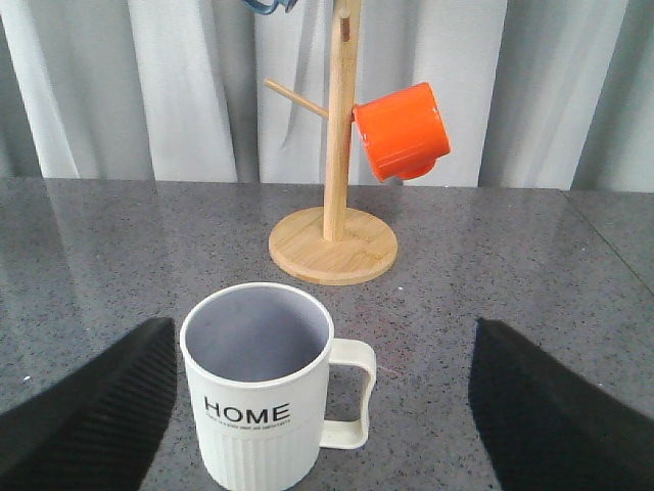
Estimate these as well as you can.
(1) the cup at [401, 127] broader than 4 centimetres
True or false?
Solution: true
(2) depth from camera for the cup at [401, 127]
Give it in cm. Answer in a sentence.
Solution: In camera coordinates, the cup at [401, 127] has a depth of 42.1 centimetres.
